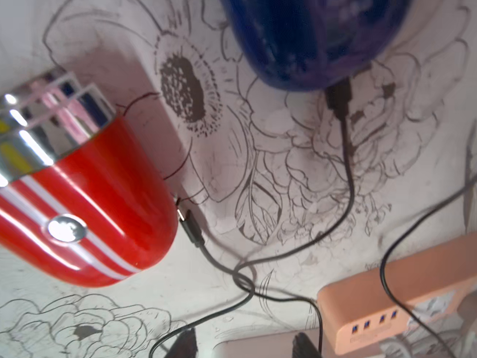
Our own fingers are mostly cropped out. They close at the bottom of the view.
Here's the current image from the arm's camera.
Operator: Gripper-to-red shaver @ (70, 205) alignment offset, please. (in mm)
Robot: 52 mm to the left, then 56 mm up.
Operator: What's the camera depth reading for the red shaver @ (70, 205)? (in mm)
Robot: 72 mm.
